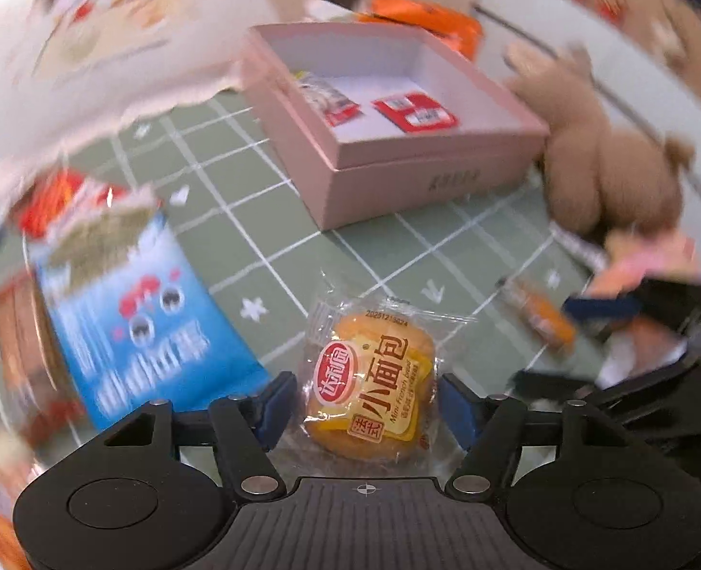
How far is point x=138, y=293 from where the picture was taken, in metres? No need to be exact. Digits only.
0.16
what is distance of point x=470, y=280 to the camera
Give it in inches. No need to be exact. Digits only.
9
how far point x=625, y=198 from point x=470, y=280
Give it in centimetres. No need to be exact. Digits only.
15
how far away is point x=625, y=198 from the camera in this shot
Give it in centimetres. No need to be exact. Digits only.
21
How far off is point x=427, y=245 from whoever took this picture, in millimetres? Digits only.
235
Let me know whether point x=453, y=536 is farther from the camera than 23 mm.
Yes.
